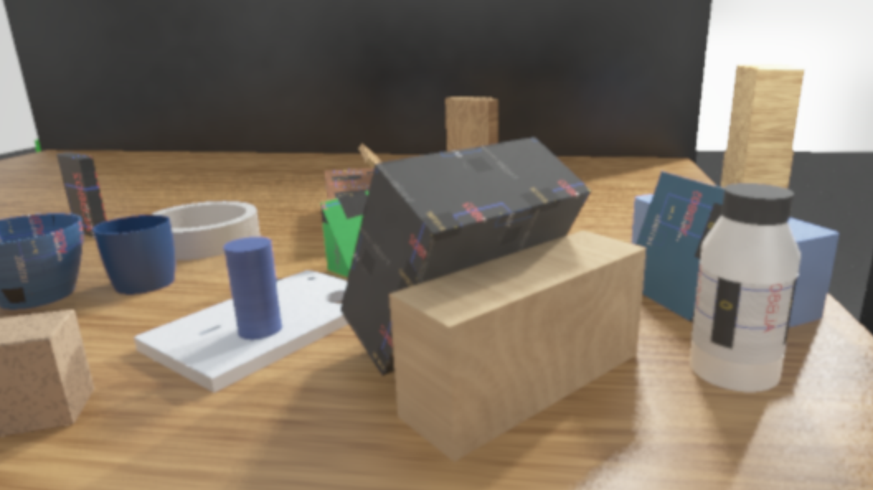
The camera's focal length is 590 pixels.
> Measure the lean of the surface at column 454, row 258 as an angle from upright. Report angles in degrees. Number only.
29
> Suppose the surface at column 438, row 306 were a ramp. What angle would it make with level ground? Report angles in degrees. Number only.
0
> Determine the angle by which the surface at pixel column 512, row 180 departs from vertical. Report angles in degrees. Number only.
61
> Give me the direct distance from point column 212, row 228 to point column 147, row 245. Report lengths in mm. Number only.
75
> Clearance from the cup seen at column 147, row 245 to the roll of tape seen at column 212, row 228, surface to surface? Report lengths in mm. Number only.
27
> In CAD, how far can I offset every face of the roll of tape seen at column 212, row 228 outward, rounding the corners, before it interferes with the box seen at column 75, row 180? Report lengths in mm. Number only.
49
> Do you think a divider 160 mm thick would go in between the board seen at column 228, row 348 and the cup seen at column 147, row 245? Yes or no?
No.
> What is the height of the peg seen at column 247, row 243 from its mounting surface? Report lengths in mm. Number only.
52
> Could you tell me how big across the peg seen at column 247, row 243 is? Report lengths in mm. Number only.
24
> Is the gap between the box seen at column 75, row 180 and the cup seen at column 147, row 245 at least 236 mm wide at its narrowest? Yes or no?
No.
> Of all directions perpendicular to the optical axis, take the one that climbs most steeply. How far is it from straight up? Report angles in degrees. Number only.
19
